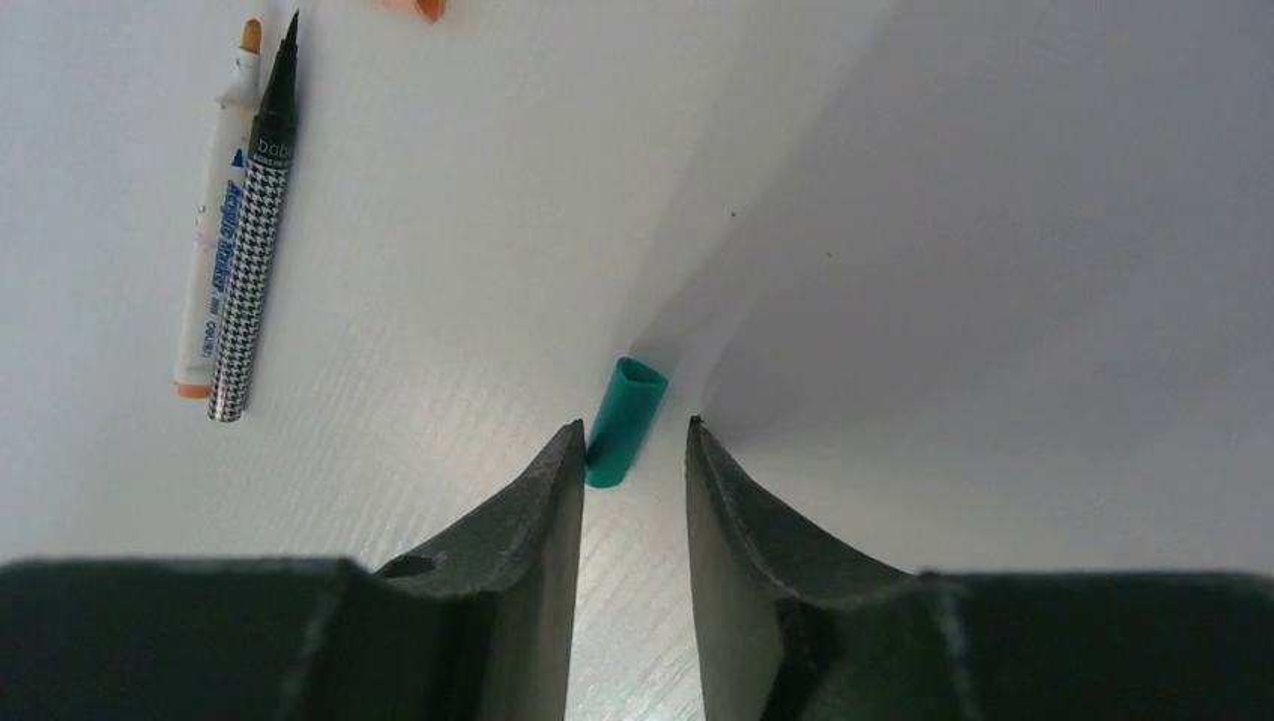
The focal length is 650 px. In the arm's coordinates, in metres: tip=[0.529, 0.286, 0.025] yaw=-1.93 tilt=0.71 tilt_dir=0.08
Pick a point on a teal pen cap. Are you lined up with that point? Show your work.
Teal pen cap: pixel (639, 383)
Where the gripper would land, going straight down: (636, 433)
Gap right in the picture ≈ 0.001 m
Gap up in the picture ≈ 0.012 m
Picture right, in the arm's axes = (cos(yaw), sin(yaw)) = (cos(-1.93), sin(-1.93)) = (-0.352, -0.936)
Picture up, in the arm's axes = (-sin(yaw), cos(yaw)) = (0.936, -0.352)
Move = gap right × picture right + gap up × picture up = 0.001 × (-0.352, -0.936) + 0.012 × (0.936, -0.352) = (0.011, -0.005) m
Target = tip + move = (0.529, 0.286) + (0.011, -0.005) = (0.540, 0.281) m
Length of the move = √(0.011² + (-0.005)²) = 0.012 m
Lined up (within 0.02 m)? 0.012 < 0.02, so yes
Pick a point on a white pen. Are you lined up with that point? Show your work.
White pen: pixel (227, 156)
Where the gripper would land, going straight down: (636, 433)
Gap right in the picture ≈ -0.111 m
Gap up in the picture ≈ 0.063 m
Picture right, in the arm's axes = (cos(yaw), sin(yaw)) = (cos(-1.93), sin(-1.93)) = (-0.352, -0.936)
Picture up, in the arm's axes = (-sin(yaw), cos(yaw)) = (0.936, -0.352)
Move = gap right × picture right + gap up × picture up = -0.111 × (-0.352, -0.936) + 0.063 × (0.936, -0.352) = (0.098, 0.082) m
Target = tip + move = (0.529, 0.286) + (0.098, 0.082) = (0.627, 0.368) m
Length of the move = √(0.098² + 0.082²) = 0.128 m
Lined up (within 0.02 m)? 0.128 ≥ 0.02, so no
